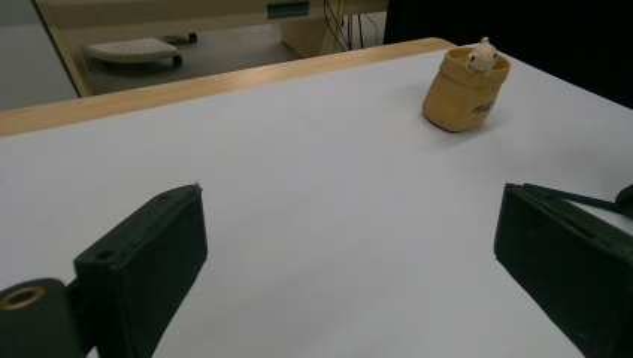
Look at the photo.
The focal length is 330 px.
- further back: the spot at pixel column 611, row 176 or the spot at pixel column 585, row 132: the spot at pixel column 585, row 132
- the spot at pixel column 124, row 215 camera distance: 0.26 m
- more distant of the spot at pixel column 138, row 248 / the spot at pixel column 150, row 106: the spot at pixel column 150, row 106
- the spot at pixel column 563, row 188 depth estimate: 0.33 m
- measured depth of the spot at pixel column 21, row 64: 1.08 m
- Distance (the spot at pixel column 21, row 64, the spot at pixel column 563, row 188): 1.51 m
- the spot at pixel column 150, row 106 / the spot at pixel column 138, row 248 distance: 0.40 m
